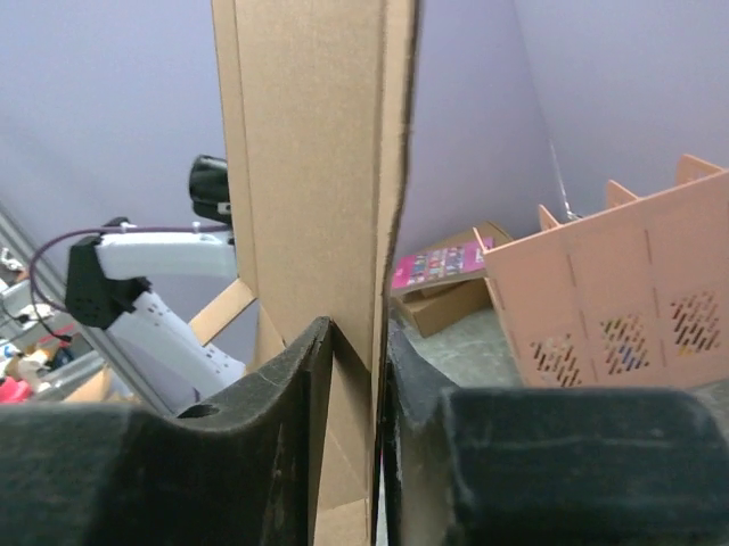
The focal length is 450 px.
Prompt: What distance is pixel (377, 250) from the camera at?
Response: 12 cm, roughly.

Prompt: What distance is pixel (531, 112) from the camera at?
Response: 96 cm, roughly.

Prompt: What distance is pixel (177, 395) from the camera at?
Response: 96 cm, roughly.

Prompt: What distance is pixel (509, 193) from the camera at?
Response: 101 cm, roughly.

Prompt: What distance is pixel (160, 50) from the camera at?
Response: 77 cm, roughly.

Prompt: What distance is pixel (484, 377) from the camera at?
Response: 71 cm, roughly.

